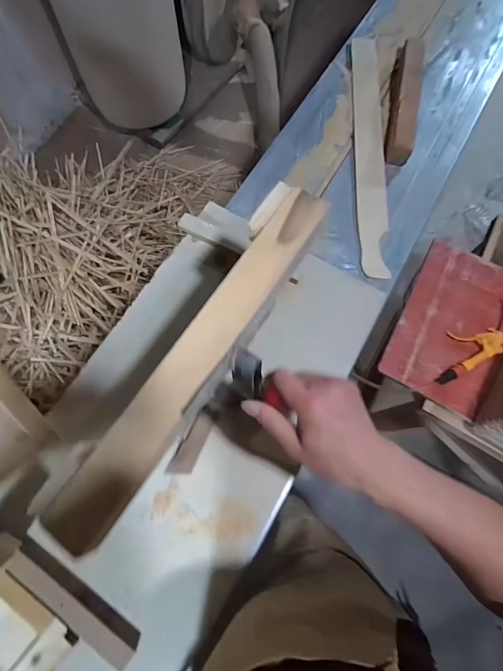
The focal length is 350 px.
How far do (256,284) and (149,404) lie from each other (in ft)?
0.540

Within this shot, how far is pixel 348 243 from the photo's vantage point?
0.722 metres

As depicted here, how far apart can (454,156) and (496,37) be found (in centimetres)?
58.0

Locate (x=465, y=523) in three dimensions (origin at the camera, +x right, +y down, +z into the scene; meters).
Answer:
(0.202, 0.178, 0.330)

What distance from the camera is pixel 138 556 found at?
525 millimetres

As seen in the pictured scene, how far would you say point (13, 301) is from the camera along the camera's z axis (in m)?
1.110

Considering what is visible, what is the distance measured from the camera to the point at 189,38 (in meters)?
2.001

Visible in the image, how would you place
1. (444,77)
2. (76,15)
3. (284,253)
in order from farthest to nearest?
(76,15)
(444,77)
(284,253)

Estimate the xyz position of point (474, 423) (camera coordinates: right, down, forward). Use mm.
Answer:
(479, 190, 752)

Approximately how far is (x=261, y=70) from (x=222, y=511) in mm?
2153

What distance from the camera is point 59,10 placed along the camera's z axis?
5.573 ft

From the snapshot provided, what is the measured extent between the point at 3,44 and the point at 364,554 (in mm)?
2702

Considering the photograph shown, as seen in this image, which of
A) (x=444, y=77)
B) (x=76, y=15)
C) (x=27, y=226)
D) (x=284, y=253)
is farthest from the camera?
(x=76, y=15)

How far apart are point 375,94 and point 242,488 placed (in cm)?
98.7

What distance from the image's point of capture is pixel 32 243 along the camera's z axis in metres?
1.083

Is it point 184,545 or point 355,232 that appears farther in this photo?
point 355,232

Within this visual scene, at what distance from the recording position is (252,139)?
6.613 feet

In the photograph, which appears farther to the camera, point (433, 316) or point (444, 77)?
point (444, 77)

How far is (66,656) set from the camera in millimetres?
477

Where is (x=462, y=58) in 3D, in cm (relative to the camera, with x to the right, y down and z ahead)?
(59.6, -78.1, 98.7)

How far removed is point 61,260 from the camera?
3.594 feet

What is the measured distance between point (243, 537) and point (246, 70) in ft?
8.985
